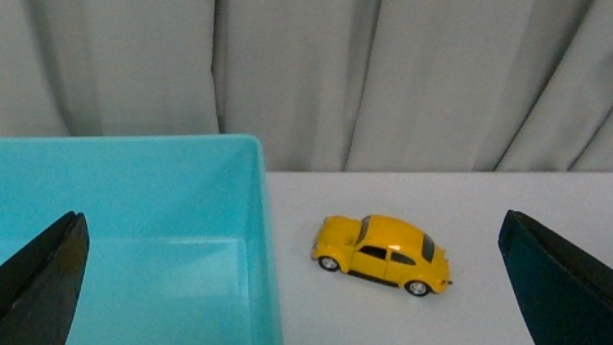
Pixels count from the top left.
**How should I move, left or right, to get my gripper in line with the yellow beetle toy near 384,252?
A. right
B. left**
A. right

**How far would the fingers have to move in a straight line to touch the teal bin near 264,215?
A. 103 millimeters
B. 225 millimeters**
B. 225 millimeters

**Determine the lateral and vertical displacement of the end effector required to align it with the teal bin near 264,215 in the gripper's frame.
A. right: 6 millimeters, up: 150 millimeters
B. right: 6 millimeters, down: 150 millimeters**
B. right: 6 millimeters, down: 150 millimeters

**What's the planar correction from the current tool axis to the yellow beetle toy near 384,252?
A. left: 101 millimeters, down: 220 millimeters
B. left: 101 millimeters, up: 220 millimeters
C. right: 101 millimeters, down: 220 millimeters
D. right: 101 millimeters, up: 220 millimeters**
C. right: 101 millimeters, down: 220 millimeters

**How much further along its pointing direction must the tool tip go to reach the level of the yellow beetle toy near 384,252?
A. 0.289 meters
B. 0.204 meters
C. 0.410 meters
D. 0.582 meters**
B. 0.204 meters

